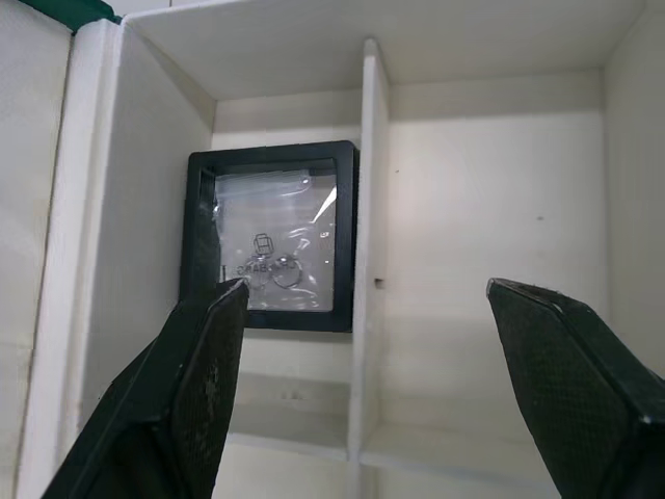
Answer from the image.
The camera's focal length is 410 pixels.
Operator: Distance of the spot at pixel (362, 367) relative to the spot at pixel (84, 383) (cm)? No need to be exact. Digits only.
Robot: 8
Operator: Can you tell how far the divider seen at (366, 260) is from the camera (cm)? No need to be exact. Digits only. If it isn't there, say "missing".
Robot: 13
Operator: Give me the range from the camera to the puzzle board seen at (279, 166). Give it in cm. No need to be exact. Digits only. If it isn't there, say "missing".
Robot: missing
